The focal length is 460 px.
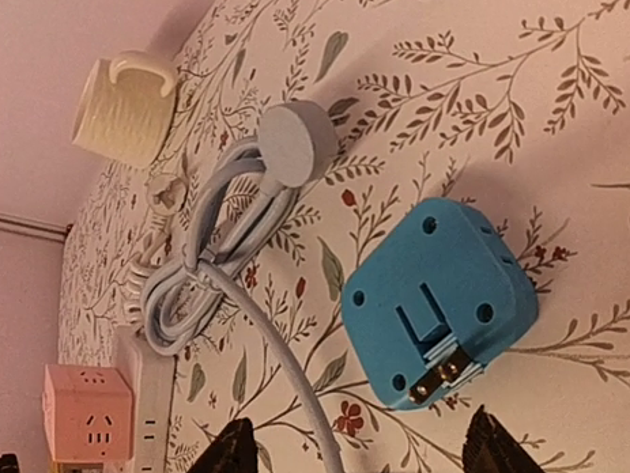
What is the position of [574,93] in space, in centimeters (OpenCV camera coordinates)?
(8.4, -4.6, 12.8)

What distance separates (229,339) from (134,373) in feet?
0.327

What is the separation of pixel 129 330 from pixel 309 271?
0.194 m

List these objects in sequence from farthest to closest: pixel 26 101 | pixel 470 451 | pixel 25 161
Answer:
pixel 25 161, pixel 26 101, pixel 470 451

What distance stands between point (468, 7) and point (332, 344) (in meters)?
0.156

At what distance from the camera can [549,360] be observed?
0.407ft

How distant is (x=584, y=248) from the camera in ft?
0.397

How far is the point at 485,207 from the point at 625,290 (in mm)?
57

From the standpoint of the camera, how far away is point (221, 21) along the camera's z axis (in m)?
0.384

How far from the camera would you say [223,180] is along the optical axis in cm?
21.6

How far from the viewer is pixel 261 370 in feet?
0.785

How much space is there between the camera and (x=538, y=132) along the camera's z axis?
138 millimetres

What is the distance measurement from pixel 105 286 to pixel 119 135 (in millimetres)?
214

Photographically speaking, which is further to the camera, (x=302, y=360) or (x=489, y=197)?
(x=302, y=360)

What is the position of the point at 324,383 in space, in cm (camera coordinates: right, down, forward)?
(0.4, 6.6, 20.0)

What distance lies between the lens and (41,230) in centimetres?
89.4

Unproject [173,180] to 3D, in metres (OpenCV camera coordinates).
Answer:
(-0.114, -0.044, 0.361)

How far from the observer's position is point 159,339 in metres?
0.311

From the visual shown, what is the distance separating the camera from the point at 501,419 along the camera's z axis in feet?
0.434

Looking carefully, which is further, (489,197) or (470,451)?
(489,197)

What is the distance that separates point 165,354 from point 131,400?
51 millimetres

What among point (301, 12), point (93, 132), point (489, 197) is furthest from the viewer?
point (93, 132)

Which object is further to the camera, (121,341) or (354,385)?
(121,341)
